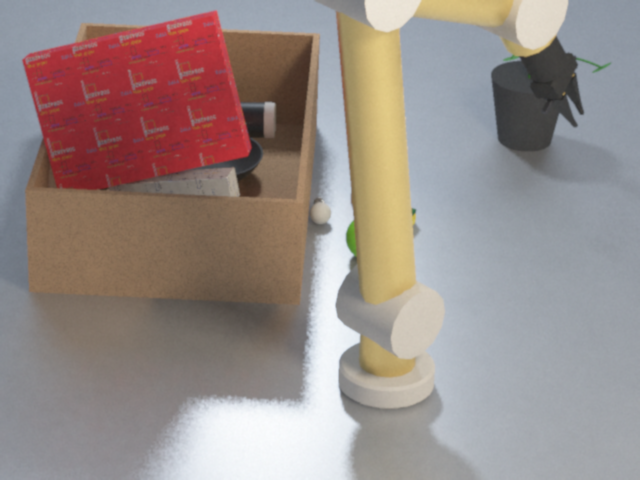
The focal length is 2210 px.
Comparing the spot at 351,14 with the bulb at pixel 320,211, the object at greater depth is the bulb at pixel 320,211.
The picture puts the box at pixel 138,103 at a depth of 3.27 metres.
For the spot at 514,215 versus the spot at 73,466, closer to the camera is the spot at 73,466.
